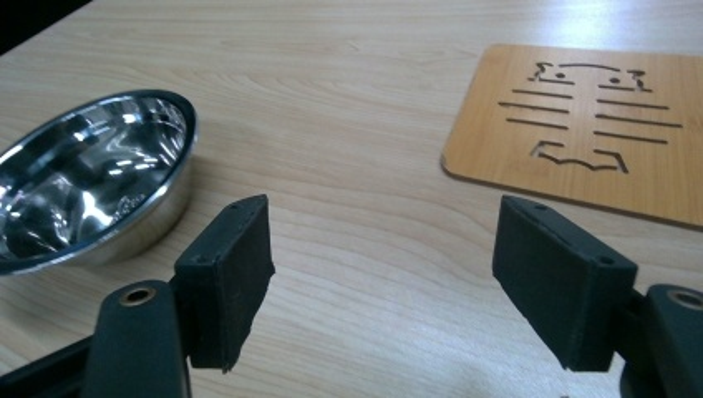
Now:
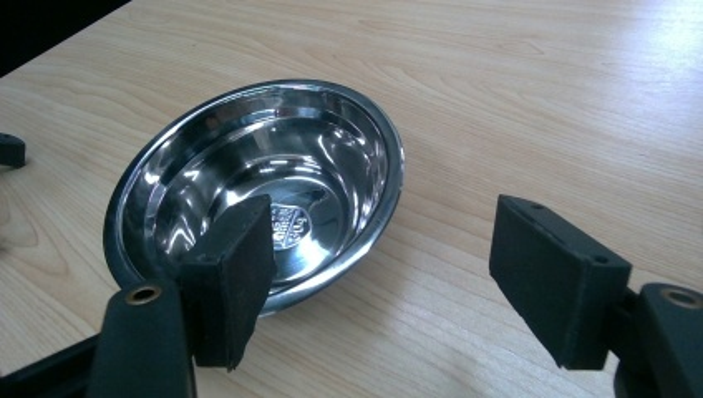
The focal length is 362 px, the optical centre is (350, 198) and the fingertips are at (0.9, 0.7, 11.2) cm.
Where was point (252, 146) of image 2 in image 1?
[101, 153]
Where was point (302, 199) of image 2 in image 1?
[145, 190]
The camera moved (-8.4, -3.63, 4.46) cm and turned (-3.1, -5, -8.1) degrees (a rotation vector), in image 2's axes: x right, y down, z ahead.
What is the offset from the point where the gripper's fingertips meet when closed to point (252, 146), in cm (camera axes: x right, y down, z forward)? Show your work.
Match in image 1: (101, 153)
Lens distortion: small
Corrected for the turn = (101, 153) rotated by (3.1, 5, 8.1) degrees = (152, 105)
Shift in x = 152 - 252 = -100 px
Pixels from centre = 152 - 350 = -198 px
Depth = (focal length × move right - pixels from centre × move ahead) / shift = (362 × (-8.4) - (-198) × 4.46) / (-100) = (-3040.8 - (-883.08)) / (-100) = -2157.72 / (-100) = 21.6 cm
Right of the camera = (x - centre x) × depth / focal length = (252 - 350) × 21.6 / 362 = -5.8 cm
Down from the camera = (y - centre y) × depth / focal length = (146 - 198) × 21.6 / 362 = -3.1 cm
Offset = (right, down, depth) - fingertips = (-5.8, -3.1, 21.6) - (0.9, 0.7, 11.2) = (-6.7, -3.8, 10.4) cm
Between the fingers? no
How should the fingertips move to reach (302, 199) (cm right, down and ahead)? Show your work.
Match in image 1: (145, 190)
Lens distortion: small
Corrected for the turn = (145, 190) rotated by (3.1, 5, 8.1) degrees = (188, 146)
Shift in x = 188 - 302 = -114 px
Pixels from centre = 188 - 350 = -162 px
Depth = (focal length × move right - pixels from centre × move ahead) / shift = (362 × (-8.4) - (-162) × 4.46) / (-114) = (-3040.8 - (-722.52)) / (-114) = -2318.28 / (-114) = 20.3 cm
Right of the camera = (x - centre x) × depth / focal length = (302 - 350) × 20.3 / 362 = -2.7 cm
Down from the camera = (y - centre y) × depth / focal length = (199 - 198) × 20.3 / 362 = 0.1 cm
Offset = (right, down, depth) - fingertips = (-2.7, 0.1, 20.3) - (0.9, 0.7, 11.2) = (-3.6, -0.6, 9.1) cm
Between the fingers? no
